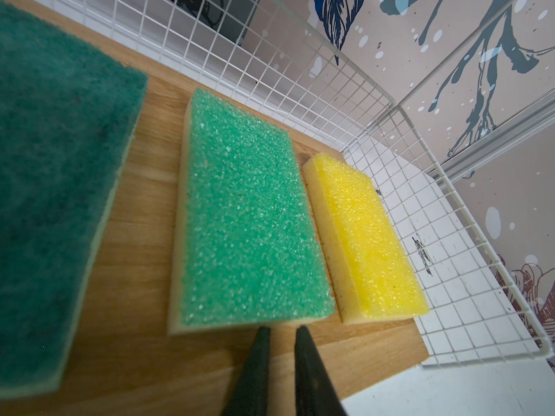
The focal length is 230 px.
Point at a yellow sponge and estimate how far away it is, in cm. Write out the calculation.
Location: (364, 238)
Edge pixels: (344, 163), (386, 321)
Size in the image = sqrt((386 - 344)^2 + (321 - 163)^2) = 163 px
Real size ≈ 11.5 cm
Distance from the camera = focal length * real size / size in the image = 230 * 11.5 / 163 = 16.2 cm
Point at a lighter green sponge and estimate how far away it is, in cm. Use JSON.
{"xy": [248, 215], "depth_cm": 10.4}
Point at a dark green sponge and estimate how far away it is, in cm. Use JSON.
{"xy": [21, 198], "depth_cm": 6.0}
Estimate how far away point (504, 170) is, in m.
0.522
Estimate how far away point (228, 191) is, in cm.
10.5
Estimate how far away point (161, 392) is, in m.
0.073
